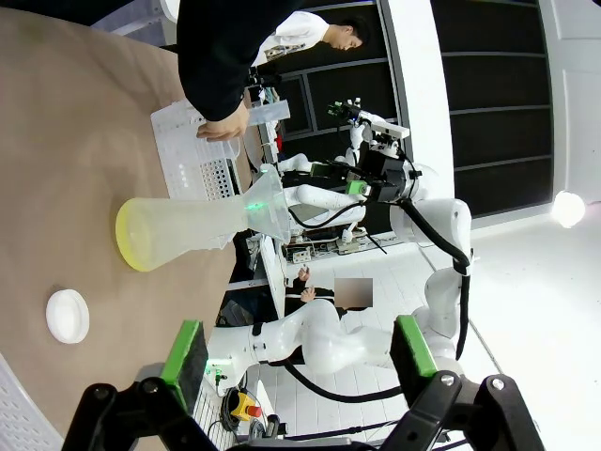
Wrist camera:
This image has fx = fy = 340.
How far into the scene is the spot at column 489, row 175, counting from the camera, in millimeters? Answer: 4432 mm.
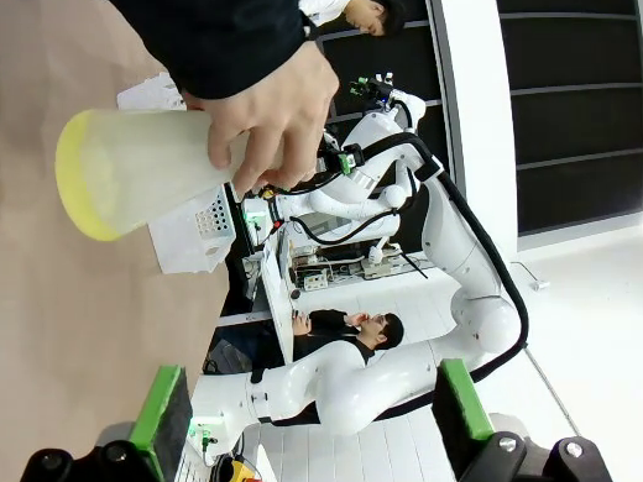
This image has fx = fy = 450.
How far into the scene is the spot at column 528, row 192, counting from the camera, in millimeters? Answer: 4579 mm.
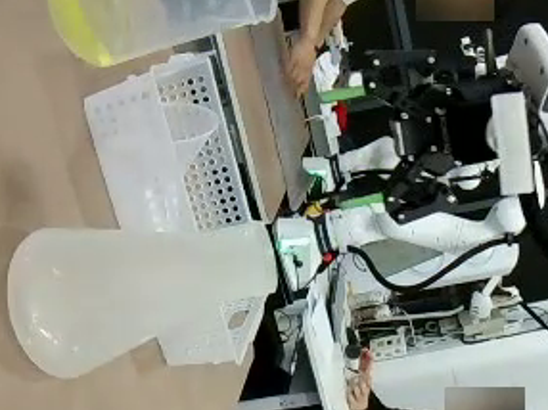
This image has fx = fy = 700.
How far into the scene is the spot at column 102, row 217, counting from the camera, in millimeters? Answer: 599 mm.
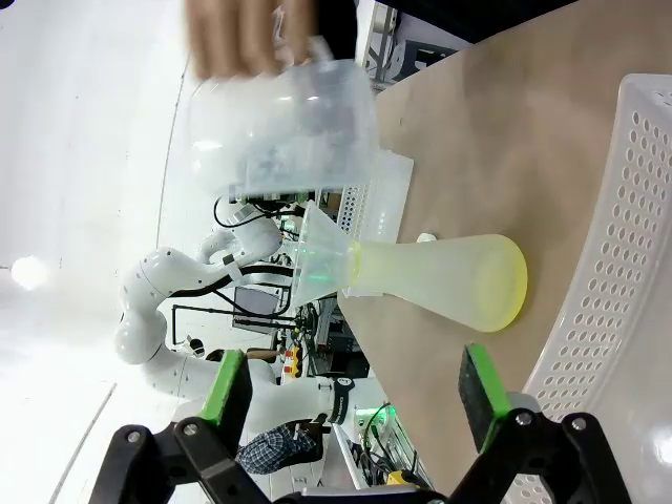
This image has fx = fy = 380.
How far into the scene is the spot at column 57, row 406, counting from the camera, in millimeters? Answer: 2649 mm.
